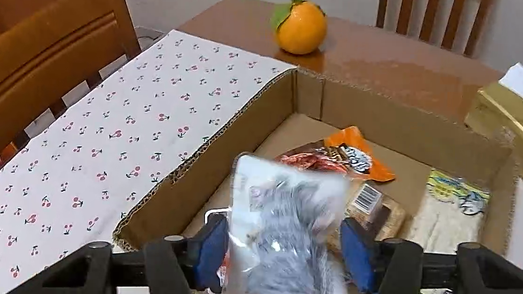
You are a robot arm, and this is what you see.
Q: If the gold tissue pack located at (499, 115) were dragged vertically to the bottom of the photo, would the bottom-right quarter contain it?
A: Yes
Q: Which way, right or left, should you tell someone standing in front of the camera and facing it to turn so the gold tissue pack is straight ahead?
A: Left
